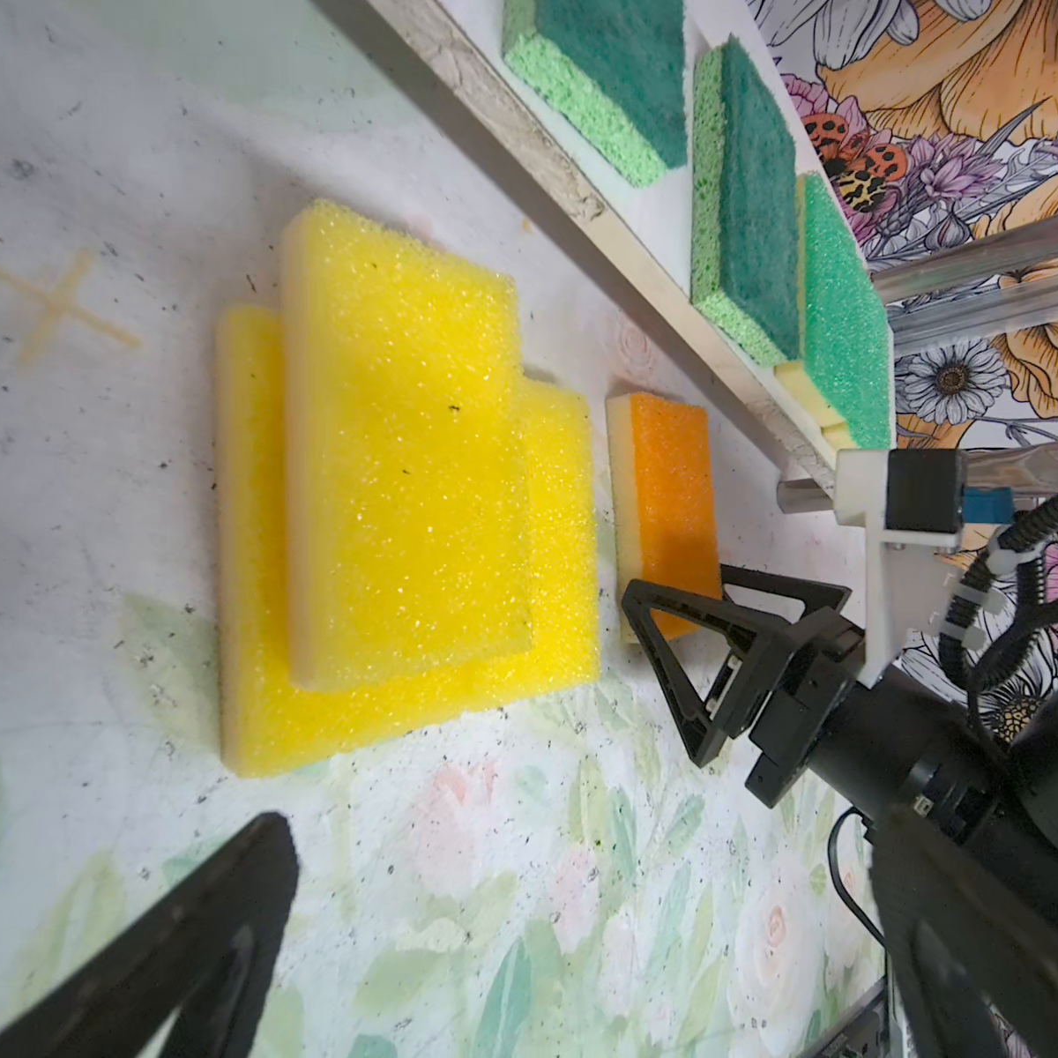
If the yellow sponge @ (406, 553) were turned to face the orange foam sponge @ (659, 431), would it be facing to the left or right in the photo? Right
Would the yellow sponge @ (406, 553) need a longer hook than the orange foam sponge @ (659, 431) to pull it in to the camera? No
Which way should the wrist shift in the image, right or left, to go from hovering above the orange foam sponge @ (659, 431) to hovering above the yellow sponge @ (406, 553)? Left
Suppose someone insists the orange foam sponge @ (659, 431) is not closer to the camera than the yellow sponge @ (406, 553). Are they right or wrong? Right
